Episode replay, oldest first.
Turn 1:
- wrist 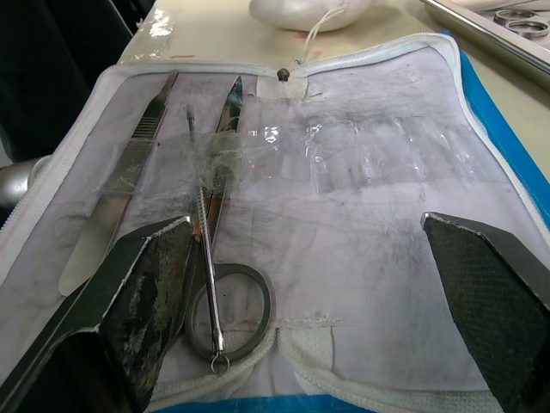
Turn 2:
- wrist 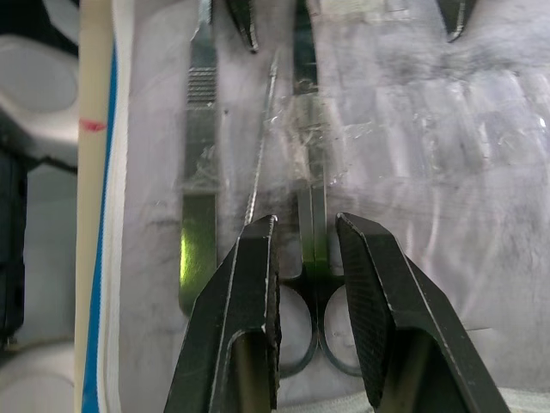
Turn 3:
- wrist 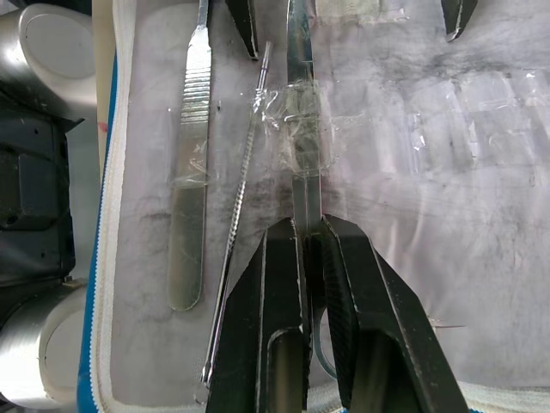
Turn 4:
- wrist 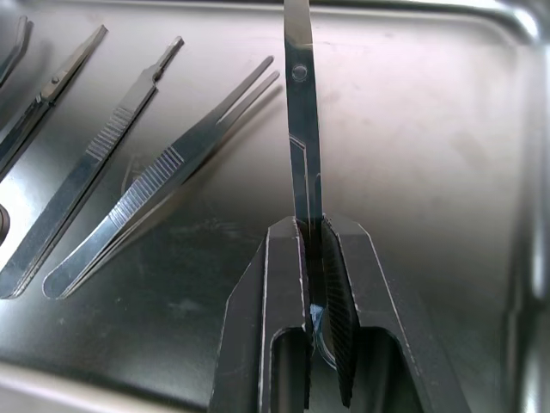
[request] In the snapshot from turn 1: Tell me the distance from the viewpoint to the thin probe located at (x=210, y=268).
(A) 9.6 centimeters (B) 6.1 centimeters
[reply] A
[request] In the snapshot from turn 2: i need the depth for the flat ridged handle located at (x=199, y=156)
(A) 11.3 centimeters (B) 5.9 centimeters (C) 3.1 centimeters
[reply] A
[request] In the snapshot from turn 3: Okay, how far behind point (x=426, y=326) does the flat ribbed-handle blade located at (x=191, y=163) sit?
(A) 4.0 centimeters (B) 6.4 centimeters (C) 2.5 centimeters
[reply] B
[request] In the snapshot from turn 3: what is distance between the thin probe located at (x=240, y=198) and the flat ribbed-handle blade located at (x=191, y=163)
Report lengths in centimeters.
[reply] 2.3 centimeters
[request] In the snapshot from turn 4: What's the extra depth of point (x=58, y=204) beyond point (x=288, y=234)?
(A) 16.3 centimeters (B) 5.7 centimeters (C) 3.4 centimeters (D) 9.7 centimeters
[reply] B
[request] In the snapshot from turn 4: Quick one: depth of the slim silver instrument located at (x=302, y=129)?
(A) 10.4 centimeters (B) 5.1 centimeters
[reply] A
